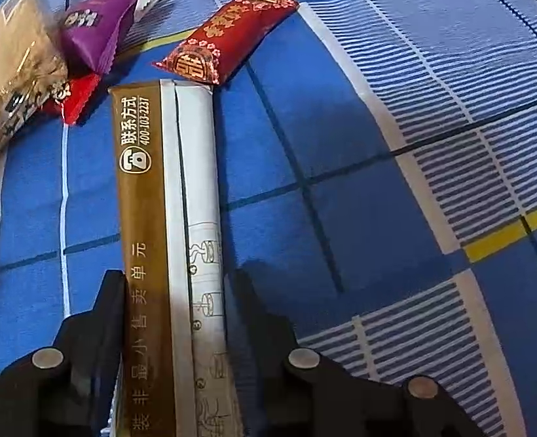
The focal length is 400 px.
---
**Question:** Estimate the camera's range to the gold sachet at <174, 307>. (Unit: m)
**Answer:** 0.112

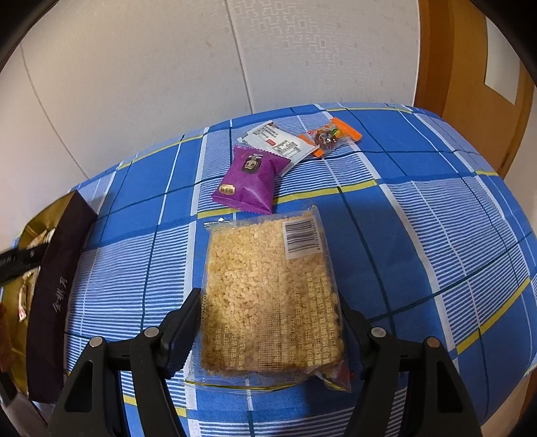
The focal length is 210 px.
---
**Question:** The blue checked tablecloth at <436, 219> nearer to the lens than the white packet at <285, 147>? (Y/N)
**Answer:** Y

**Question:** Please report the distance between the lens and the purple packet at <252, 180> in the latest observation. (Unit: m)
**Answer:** 0.156

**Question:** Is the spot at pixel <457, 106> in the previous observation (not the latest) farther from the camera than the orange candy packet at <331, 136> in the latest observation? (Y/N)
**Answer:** N

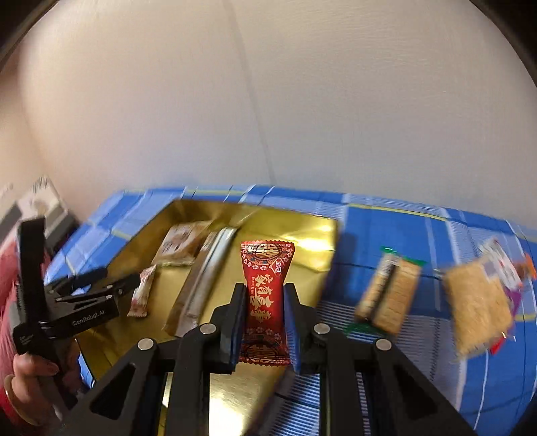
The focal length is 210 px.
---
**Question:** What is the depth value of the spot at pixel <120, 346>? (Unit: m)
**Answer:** 0.196

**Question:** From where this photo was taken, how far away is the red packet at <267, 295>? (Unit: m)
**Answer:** 0.111

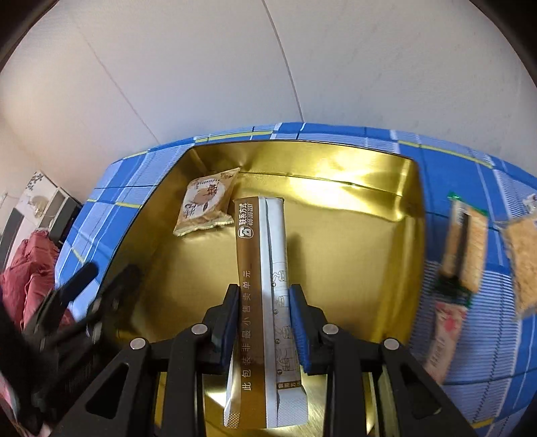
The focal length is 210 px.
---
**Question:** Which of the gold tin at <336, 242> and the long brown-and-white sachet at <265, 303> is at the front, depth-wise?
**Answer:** long brown-and-white sachet

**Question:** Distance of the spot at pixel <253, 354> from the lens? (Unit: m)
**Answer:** 0.095

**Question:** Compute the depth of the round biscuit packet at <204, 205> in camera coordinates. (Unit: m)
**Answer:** 0.216

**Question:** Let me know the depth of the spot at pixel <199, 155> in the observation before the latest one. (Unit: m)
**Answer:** 0.426

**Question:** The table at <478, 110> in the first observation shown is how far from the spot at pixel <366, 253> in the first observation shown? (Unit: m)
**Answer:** 0.085

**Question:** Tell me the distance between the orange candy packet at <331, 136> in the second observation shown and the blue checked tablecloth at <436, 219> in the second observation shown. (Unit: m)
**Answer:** 0.131

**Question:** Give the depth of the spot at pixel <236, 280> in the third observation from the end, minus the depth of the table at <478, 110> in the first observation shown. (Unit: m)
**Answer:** -0.047

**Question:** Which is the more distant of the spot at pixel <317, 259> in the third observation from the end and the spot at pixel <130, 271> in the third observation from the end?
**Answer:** spot at pixel <130, 271> in the third observation from the end

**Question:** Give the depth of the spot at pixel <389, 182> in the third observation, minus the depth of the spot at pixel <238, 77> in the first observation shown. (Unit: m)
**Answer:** 0.125

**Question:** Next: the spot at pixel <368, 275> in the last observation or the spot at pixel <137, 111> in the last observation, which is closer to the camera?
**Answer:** spot at pixel <368, 275> in the last observation

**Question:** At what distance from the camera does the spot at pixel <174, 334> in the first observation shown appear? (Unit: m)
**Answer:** 0.109

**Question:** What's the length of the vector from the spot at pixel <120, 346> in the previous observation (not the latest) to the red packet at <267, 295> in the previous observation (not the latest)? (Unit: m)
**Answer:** 0.241

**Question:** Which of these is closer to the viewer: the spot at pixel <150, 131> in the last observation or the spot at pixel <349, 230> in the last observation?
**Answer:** spot at pixel <349, 230> in the last observation

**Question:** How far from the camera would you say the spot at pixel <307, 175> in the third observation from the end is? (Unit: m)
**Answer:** 0.183

